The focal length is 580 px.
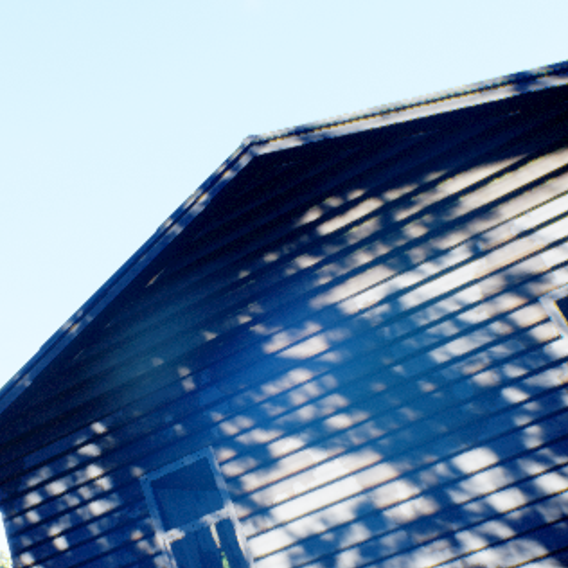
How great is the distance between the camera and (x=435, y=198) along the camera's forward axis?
283 inches

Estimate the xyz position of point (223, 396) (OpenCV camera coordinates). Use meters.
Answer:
(-0.76, 1.40, 6.92)

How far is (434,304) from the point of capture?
676cm

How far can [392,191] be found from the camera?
7.35 meters

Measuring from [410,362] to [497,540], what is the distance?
1999mm

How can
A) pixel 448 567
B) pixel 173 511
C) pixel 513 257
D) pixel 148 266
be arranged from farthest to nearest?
1. pixel 173 511
2. pixel 148 266
3. pixel 513 257
4. pixel 448 567

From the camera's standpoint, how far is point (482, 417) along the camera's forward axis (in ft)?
20.4

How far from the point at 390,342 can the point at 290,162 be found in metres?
2.75

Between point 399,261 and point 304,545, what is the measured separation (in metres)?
3.43

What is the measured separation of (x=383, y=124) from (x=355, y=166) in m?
0.67

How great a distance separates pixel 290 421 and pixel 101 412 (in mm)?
2539

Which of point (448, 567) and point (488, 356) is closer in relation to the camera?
point (448, 567)

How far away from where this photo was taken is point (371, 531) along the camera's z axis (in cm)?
604

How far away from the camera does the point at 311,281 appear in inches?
283

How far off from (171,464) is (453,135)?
522 centimetres

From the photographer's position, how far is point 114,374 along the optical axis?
736 cm

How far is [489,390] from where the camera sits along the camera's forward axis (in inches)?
248

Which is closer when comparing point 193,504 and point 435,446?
point 435,446

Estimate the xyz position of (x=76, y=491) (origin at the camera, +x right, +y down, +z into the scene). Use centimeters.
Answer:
(-270, 269, 691)

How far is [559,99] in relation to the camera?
23.6 ft

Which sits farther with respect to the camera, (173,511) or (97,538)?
(173,511)

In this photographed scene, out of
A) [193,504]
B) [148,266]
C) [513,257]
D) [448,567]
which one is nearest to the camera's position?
[448,567]

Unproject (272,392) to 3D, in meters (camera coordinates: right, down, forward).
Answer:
(-0.17, 1.32, 6.81)
